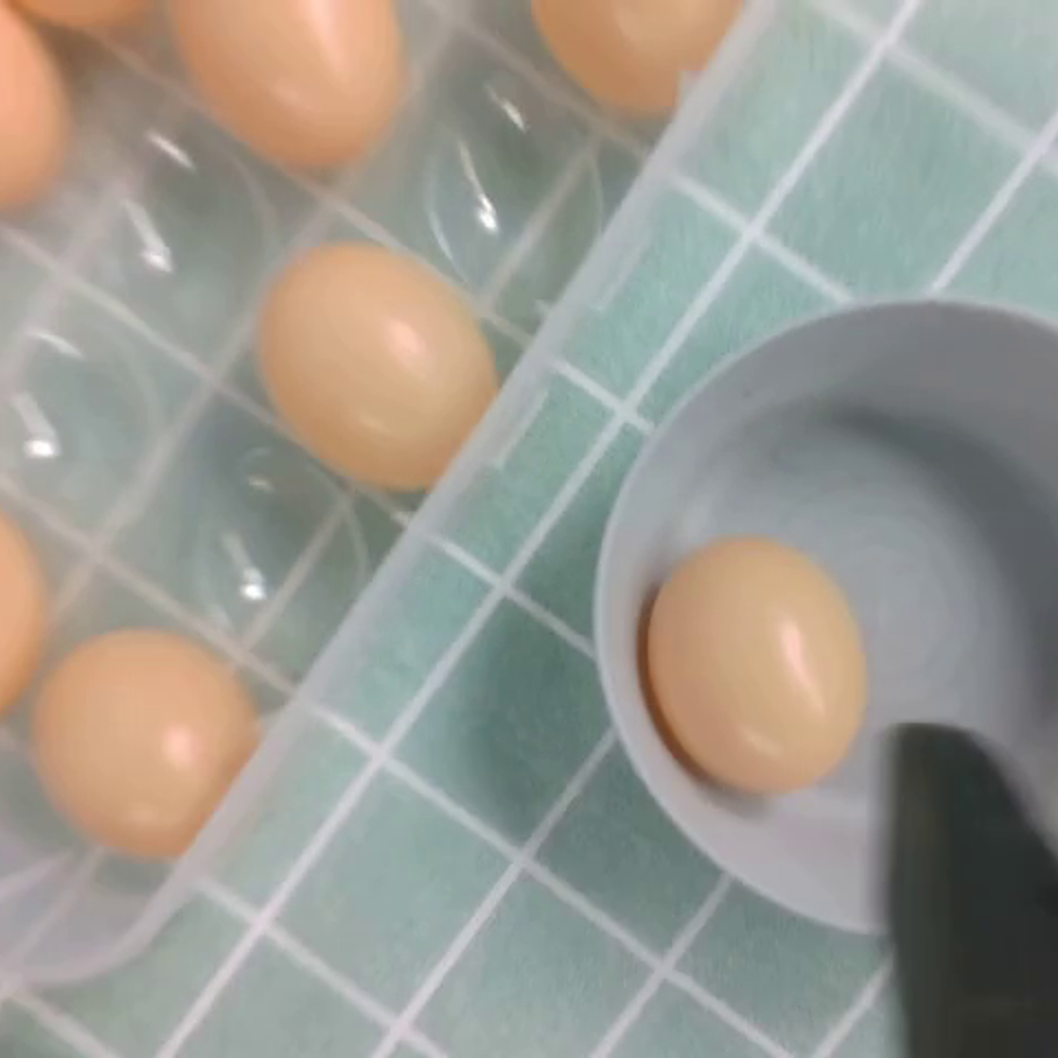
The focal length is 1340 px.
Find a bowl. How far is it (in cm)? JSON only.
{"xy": [1021, 523], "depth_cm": 29.2}
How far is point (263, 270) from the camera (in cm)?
29.9
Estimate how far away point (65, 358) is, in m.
0.303
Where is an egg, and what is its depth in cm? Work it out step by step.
Pixel: (757, 662)
Opposite edges: (754, 538), (754, 792)
Size in the image = 792 − 538 = 254 px
Actual size ≈ 5.0 cm
Distance from the camera = focal length × actual size / size in the image = 1340 × 5.0 / 254 = 26.4 cm
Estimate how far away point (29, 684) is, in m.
0.293
